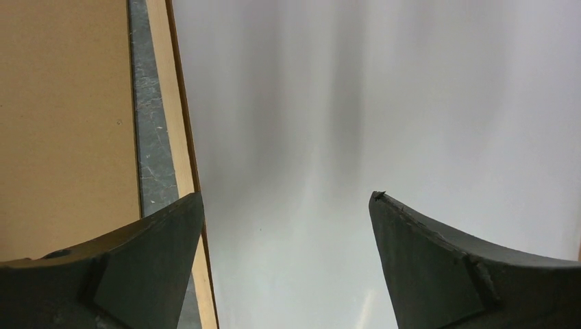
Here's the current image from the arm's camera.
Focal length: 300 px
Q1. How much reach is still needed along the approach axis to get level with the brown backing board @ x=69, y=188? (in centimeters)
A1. 7.6

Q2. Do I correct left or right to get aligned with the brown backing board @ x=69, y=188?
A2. left

